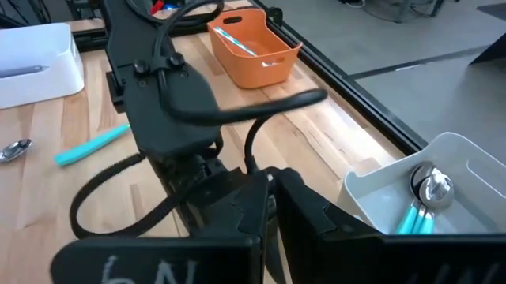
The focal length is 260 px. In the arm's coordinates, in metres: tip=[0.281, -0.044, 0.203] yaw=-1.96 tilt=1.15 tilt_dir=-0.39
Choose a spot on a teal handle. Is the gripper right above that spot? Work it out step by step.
Teal handle: at (71, 156)
Spot straight below the gripper: below the image
Gap right in the image ≈ -0.265 m
Gap up in the image ≈ 0.174 m
Image right, in the arm's axes = (cos(yaw), sin(yaw)) = (cos(-1.96), sin(-1.96)) = (-0.379, -0.925)
Image up, in the arm's axes = (-sin(yaw), cos(yaw)) = (0.925, -0.379)
Move = gap right · image right + gap up · image up = -0.265 · (-0.379, -0.925) + 0.174 · (0.925, -0.379) = (0.261, 0.179) m
Goal = tip + move = (0.281, -0.044) + (0.261, 0.179) = (0.542, 0.135) m
Length of the move = √(0.261² + 0.179²) = 0.316 m
Lined up (within 0.02 m)? 0.316 ≥ 0.02, so no
